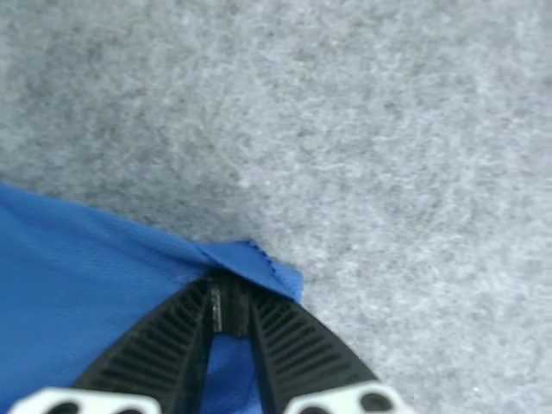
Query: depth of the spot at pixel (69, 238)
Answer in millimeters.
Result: 111mm
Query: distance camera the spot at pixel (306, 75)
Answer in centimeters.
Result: 11.9cm
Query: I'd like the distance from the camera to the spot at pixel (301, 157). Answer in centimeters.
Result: 12.1cm
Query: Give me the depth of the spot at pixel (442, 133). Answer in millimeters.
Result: 121mm
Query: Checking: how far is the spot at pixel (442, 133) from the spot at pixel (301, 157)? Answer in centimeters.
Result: 4.4cm
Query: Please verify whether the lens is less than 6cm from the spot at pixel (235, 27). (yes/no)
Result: No
